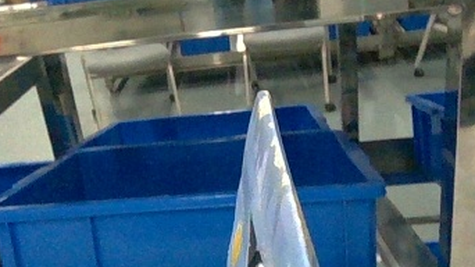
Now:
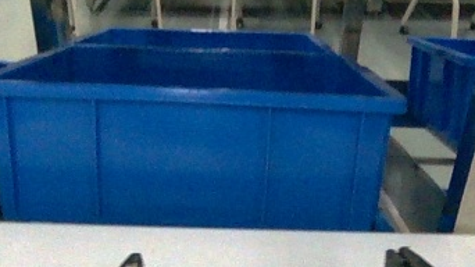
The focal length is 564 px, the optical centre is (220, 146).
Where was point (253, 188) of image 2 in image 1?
out of view
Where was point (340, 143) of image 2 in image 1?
[328, 231]
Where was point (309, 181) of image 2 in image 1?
out of view
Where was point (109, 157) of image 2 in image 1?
out of view
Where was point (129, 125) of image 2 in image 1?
[125, 236]
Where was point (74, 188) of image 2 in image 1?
out of view
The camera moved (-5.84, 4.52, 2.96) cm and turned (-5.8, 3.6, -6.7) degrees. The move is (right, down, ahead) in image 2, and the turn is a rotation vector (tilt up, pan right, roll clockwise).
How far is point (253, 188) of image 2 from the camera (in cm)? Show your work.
Match in image 1: out of view, so can't triangulate
Estimated depth: about 63.2 cm
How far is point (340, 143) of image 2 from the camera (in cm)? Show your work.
Match in image 1: (328, 231)
Lens distortion: small
Corrected for the turn = (328, 231) rotated by (5.8, -3.6, 6.7) degrees = (284, 183)
Shift in x = 284 - 340 = -56 px
Pixels from centre = 284 - 220 = 64 px
Depth = (focal length * move right - pixels from centre * move ahead) / shift = (564 * (-5.84) - 64 * 2.96) / (-56) = (-3293.76 - 189.44) / (-56) = -3483.2 / (-56) = 62.2 cm
